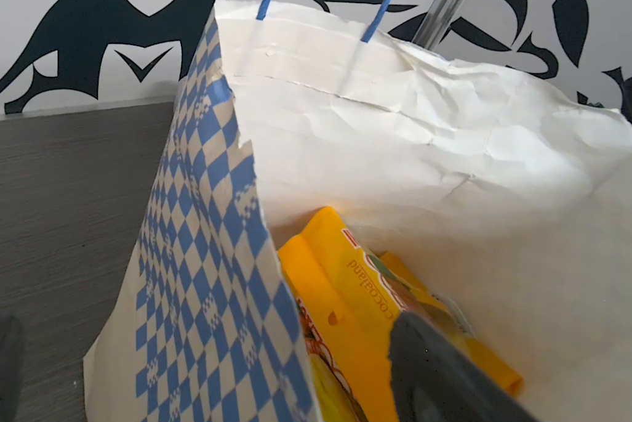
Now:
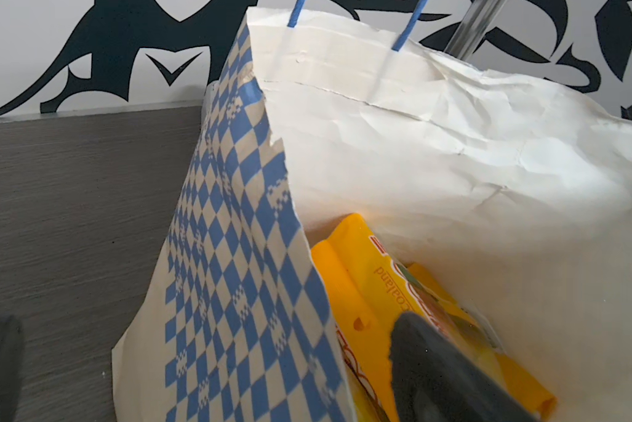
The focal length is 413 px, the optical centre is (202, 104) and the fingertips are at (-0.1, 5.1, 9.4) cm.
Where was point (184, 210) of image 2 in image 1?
[154, 213]
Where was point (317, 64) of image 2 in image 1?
[287, 57]
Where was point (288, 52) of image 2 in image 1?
[257, 45]
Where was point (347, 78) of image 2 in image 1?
[317, 71]
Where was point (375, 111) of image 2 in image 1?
[345, 103]
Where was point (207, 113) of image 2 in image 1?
[176, 111]
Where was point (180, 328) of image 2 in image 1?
[151, 335]
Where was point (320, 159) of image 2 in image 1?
[292, 154]
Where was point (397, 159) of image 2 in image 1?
[368, 151]
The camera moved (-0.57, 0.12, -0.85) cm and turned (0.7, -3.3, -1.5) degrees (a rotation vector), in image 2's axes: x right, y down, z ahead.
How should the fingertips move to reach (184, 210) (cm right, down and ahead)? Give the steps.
Same point in image 1: (154, 213)
Lens distortion: small
Corrected for the turn = (154, 213) rotated by (-0.7, 3.3, 1.5) degrees = (175, 217)
Parallax in x = 175 - 184 = -9 px, too small to triangulate
Estimated depth ~ 20.2 cm
Right of the camera ~ -0.9 cm
Down from the camera ~ 4.8 cm
From the fingertips = (right, down, depth) - fingertips = (-0.9, 4.8, 20.2) - (-0.1, 5.1, 9.4) = (-0.8, -0.3, 10.8) cm
Between the fingers? no
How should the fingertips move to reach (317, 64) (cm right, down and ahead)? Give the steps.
Same point in image 1: (287, 57)
Lens distortion: small
Corrected for the turn = (287, 57) rotated by (-0.7, 3.3, 1.5) degrees = (313, 64)
Parallax in x = 313 - 317 = -4 px, too small to triangulate
Estimated depth ~ 28.1 cm
Right of the camera = (x - centre x) * depth / focal length = (317 - 202) * 28.1 / 413 = 7.8 cm
Down from the camera = (y - centre y) * depth / focal length = (64 - 104) * 28.1 / 413 = -2.7 cm
From the fingertips = (right, down, depth) - fingertips = (7.8, -2.7, 28.1) - (-0.1, 5.1, 9.4) = (7.9, -7.8, 18.7) cm
Between the fingers? no
